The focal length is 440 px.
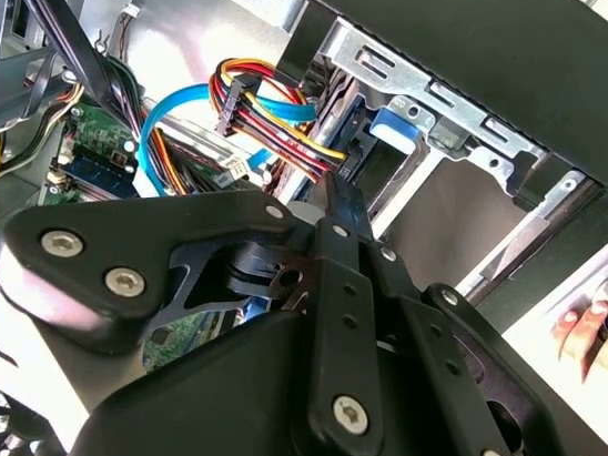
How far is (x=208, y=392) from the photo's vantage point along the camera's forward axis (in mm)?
65

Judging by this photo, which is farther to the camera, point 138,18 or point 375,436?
point 138,18

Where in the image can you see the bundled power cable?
(274, 121)

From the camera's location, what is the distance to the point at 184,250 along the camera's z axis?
89 millimetres

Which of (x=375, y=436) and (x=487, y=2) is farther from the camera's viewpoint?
(x=487, y=2)

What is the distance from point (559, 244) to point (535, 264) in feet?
0.036

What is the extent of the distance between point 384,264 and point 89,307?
7.7 cm

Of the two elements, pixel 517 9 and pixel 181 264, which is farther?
pixel 517 9

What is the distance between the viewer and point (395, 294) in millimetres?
108

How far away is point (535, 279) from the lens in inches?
6.41

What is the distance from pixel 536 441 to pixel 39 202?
15.45 inches

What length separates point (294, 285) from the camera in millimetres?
114

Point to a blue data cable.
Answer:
[178,97]

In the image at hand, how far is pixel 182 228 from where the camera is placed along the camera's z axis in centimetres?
9.1

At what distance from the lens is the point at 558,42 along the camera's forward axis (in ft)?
0.404

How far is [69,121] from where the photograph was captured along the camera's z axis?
309 mm

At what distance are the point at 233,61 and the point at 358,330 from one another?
134 millimetres

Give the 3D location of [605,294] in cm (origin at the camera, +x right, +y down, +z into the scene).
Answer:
(25.4, 5.6, 36.6)

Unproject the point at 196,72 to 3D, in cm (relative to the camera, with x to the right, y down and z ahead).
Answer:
(-7.5, -10.9, 30.7)
